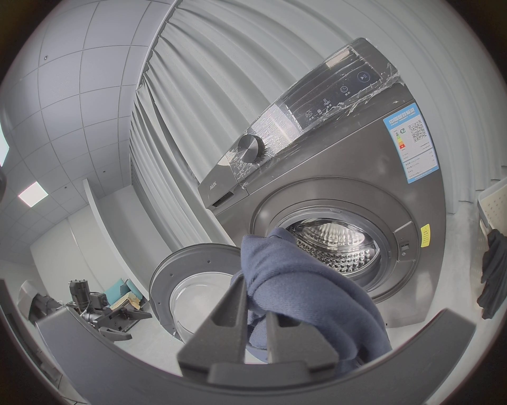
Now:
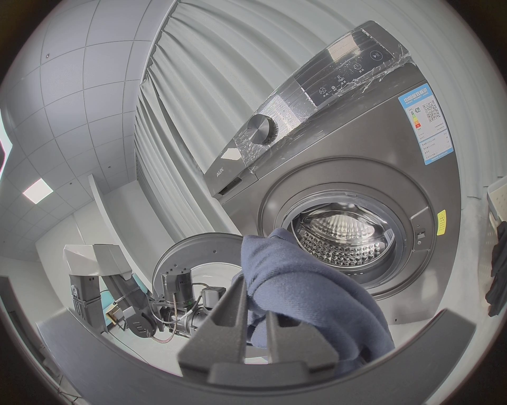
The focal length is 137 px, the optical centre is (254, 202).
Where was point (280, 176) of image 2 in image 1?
[270, 193]
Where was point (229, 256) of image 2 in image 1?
[223, 266]
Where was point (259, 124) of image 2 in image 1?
[248, 144]
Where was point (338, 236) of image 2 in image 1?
[330, 243]
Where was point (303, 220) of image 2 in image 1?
[295, 228]
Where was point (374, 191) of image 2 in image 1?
[357, 207]
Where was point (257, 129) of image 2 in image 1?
[247, 149]
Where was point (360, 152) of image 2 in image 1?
[344, 172]
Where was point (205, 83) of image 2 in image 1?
[200, 92]
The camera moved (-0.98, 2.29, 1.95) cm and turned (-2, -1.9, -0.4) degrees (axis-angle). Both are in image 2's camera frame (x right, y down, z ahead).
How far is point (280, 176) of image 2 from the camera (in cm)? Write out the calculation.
Same point in image 1: (270, 193)
Lens distortion: small
With the camera's turn undone = (270, 193) rotated by (2, 1.9, 0.4) degrees = (275, 188)
Disparity in y = 188 - 176 = 12 px
Pixels from centre = 188 - 202 = -14 px
Depth = (focal length * move down - pixels from centre * move ahead) / disparity = (137 * 2.29 - (-14) * 1.95) / 12 = (313.73 - (-27.3)) / 12 = 341.03 / 12 = 28.4 cm
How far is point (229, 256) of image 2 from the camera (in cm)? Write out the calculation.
Same point in image 1: (223, 266)
Lens distortion: too large to triangulate
Depth by eye ≈ 37.8 cm
